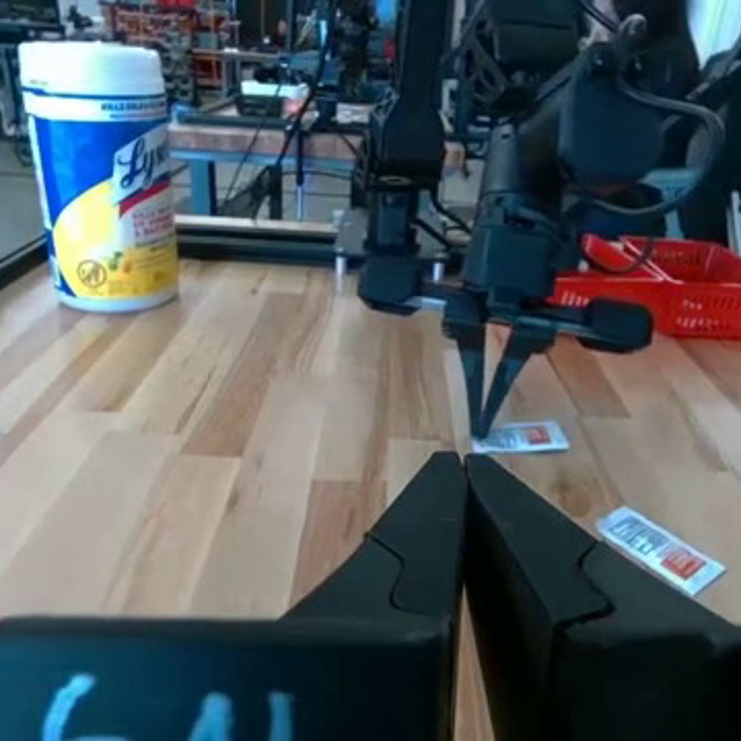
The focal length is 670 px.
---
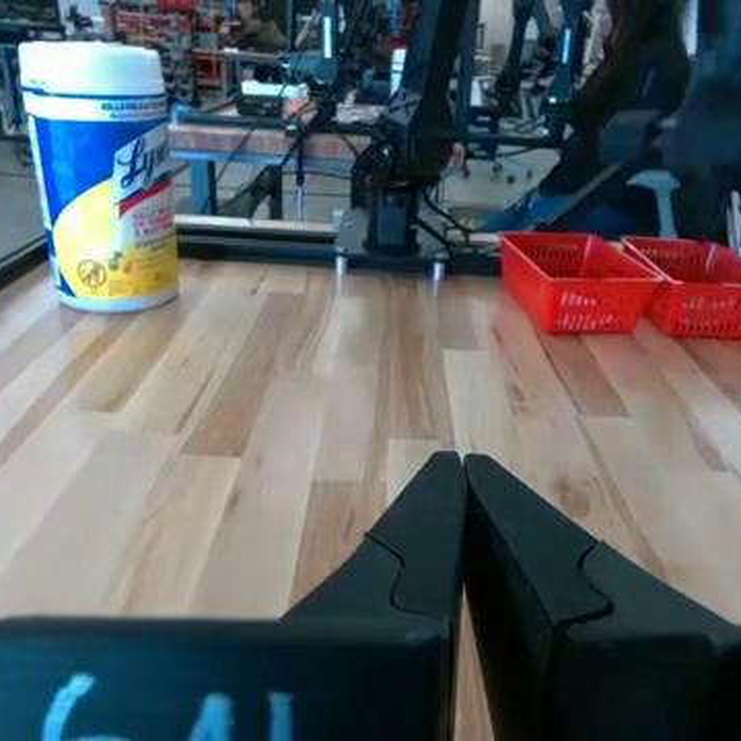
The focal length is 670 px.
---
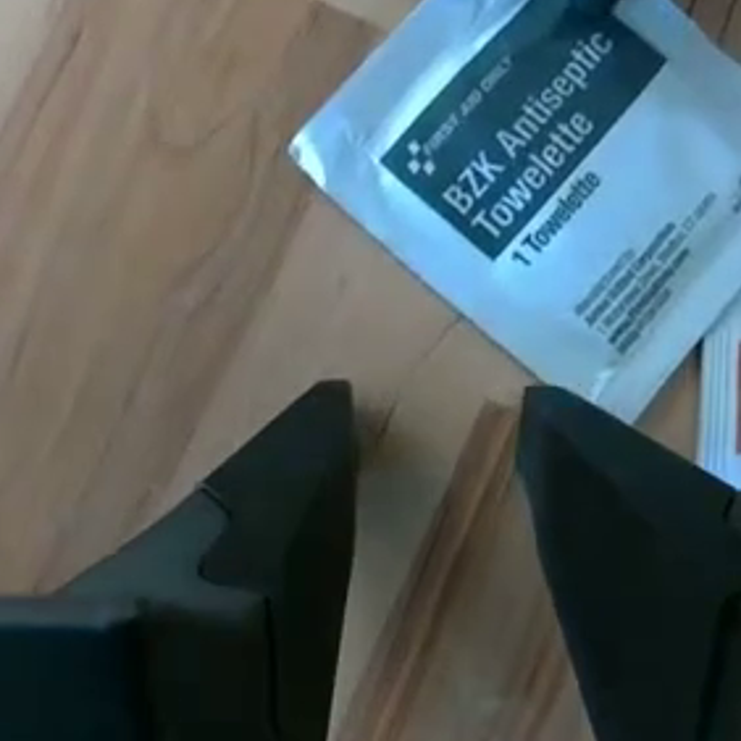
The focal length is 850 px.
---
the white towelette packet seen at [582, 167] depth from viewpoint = 11.0 centimetres
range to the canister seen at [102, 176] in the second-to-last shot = 53.3 centimetres
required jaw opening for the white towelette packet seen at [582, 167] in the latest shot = 5.6 centimetres
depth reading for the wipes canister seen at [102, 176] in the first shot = 53.3 centimetres
